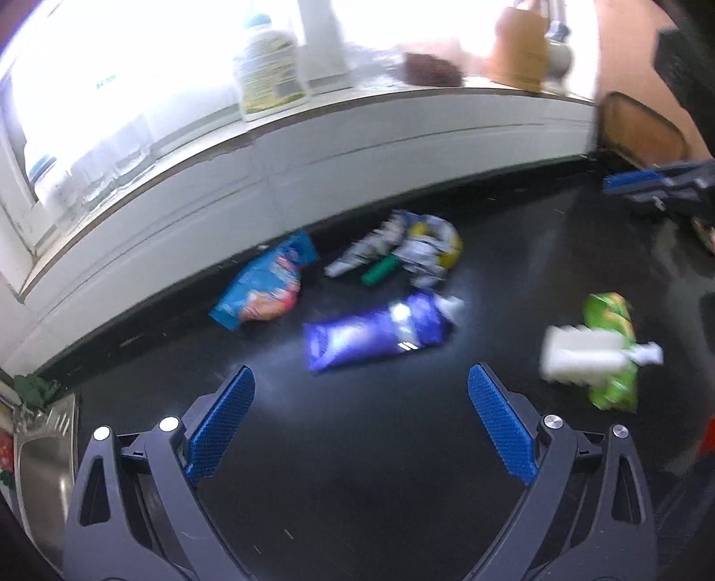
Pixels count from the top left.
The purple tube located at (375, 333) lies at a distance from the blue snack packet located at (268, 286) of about 12.4 centimetres.
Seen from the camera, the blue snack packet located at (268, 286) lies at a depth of 28.1 centimetres.
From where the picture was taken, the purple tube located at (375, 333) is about 24.6 centimetres away.
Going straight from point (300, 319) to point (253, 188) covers 14.7 centimetres.
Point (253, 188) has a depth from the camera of 25.9 centimetres.
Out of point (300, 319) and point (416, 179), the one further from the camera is point (416, 179).
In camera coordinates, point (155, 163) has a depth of 23.4 centimetres.
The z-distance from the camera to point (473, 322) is 25.1 centimetres.
